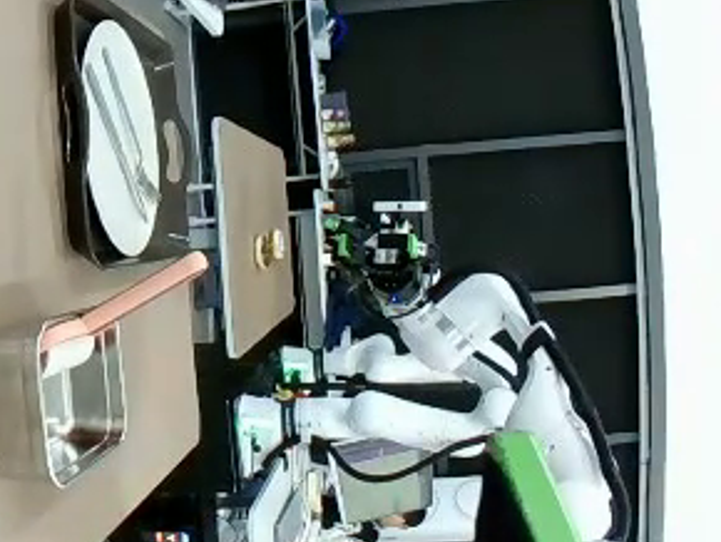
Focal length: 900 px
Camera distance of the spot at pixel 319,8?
about 4464 mm
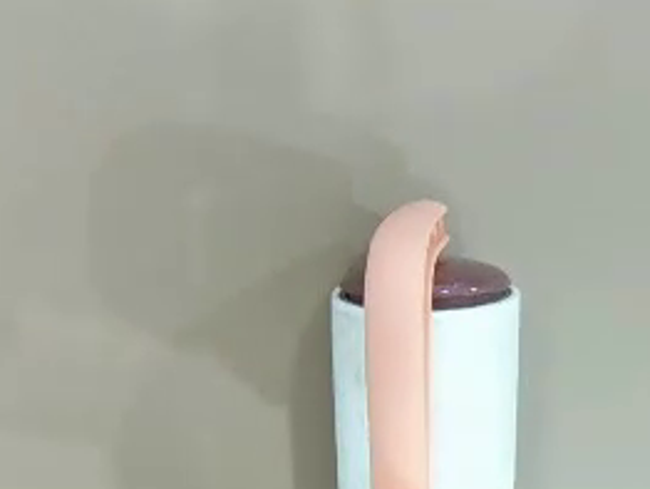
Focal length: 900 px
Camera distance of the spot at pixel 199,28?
about 197 mm
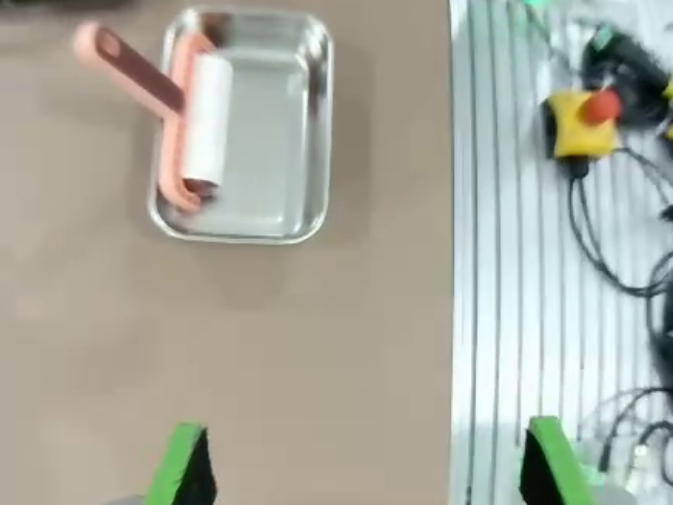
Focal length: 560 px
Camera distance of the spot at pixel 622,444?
about 619 mm
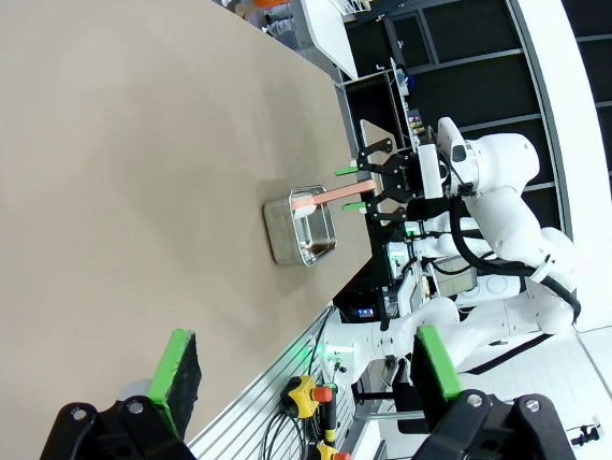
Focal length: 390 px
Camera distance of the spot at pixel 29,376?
about 228 mm
